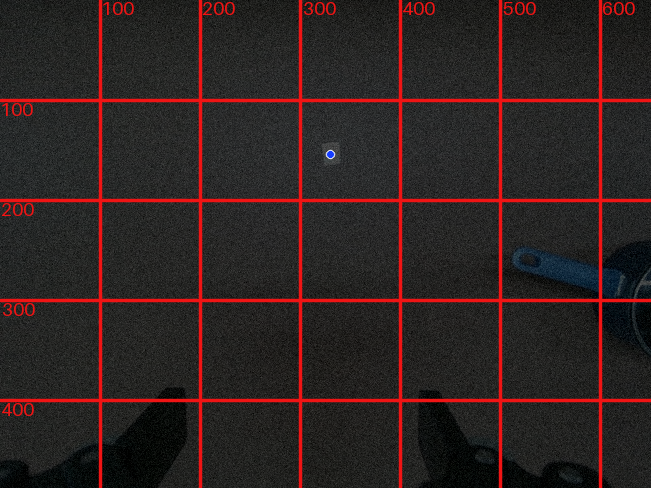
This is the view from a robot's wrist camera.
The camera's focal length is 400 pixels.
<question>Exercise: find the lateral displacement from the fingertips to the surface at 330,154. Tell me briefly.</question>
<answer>Just about 0.012 m right.</answer>
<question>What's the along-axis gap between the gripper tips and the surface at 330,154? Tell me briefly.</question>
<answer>0.418 m in the pointing direction.</answer>
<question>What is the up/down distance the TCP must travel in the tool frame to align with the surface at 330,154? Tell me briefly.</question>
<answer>Looks like 0.162 m up.</answer>
